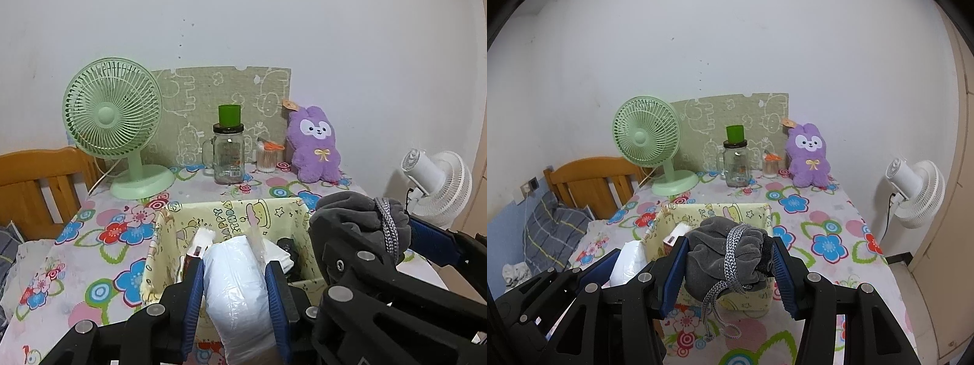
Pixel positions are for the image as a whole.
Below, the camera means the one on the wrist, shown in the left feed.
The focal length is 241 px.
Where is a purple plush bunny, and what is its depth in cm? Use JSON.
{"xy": [317, 149], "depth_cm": 56.8}
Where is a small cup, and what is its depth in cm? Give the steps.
Position in the image: (266, 159)
Endpoints: (256, 153), (280, 160)
Size in the image = sqrt((280 - 256)^2 + (160 - 153)^2) = 25 px
Actual size ≈ 6.8 cm
Depth = focal length * actual size / size in the image = 241 * 6.8 / 25 = 65.6 cm
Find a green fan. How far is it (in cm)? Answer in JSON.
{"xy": [113, 126], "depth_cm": 40.0}
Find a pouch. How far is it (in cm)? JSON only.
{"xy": [356, 215], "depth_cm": 11.2}
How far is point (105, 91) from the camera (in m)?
0.366
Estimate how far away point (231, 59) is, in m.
0.556
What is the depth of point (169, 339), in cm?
6.5
